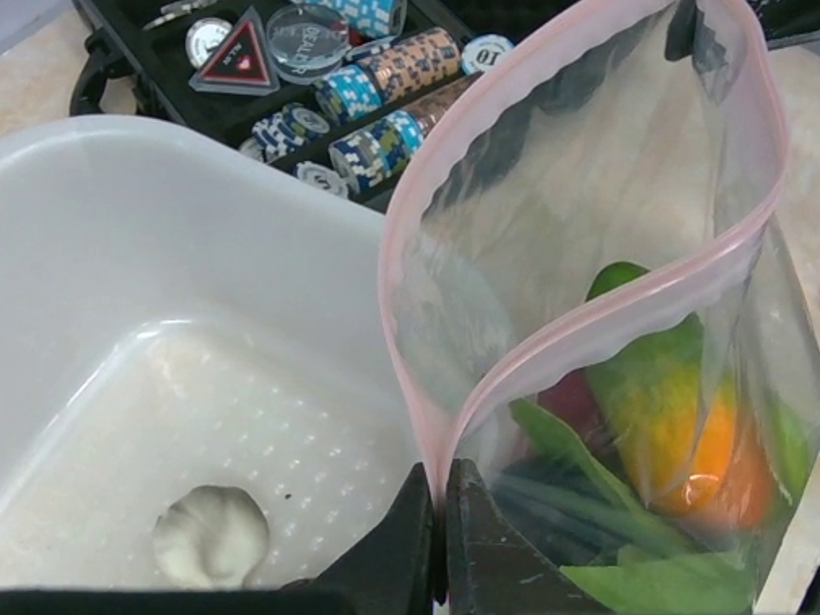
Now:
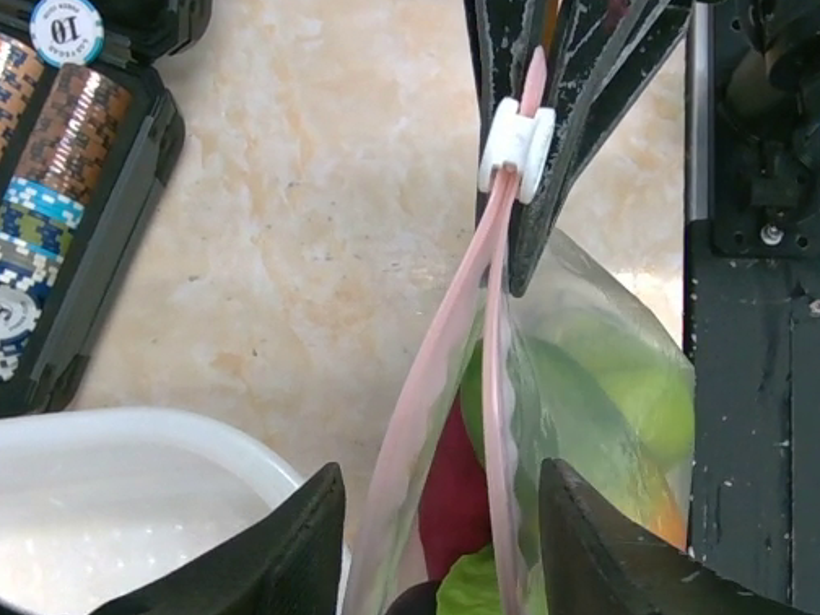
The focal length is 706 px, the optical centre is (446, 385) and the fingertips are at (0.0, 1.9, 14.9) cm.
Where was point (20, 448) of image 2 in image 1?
[334, 223]
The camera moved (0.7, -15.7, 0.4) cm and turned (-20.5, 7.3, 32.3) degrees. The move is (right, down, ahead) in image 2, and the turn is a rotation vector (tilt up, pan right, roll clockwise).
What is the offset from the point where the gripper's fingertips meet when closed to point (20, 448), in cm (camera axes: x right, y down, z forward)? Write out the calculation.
In image 1: (334, 223)
Lens distortion: small
Without the rotation = (334, 223) rotated by (20.5, -7.3, -32.3) degrees = (59, 58)
Parallax in y = 58 − 448 = -390 px
Pixels from centre = 58 − 385 = -327 px
Depth = (focal length × move down − pixels from centre × move ahead) / parallax = (706 × (-15.7) − (-327) × 0.4) / (-390) = (-11084.2 − (-130.8)) / (-390) = -10953.4 / (-390) = 28.1 cm
Right of the camera ≈ -17.1 cm
Down from the camera ≈ 2.5 cm
From the fingertips = (right, down, depth) − fingertips = (-17.1, 2.5, 28.1) − (0.0, 1.9, 14.9) = (-17.1, 0.6, 13.2) cm
Would the fingertips close on that exact spot? no
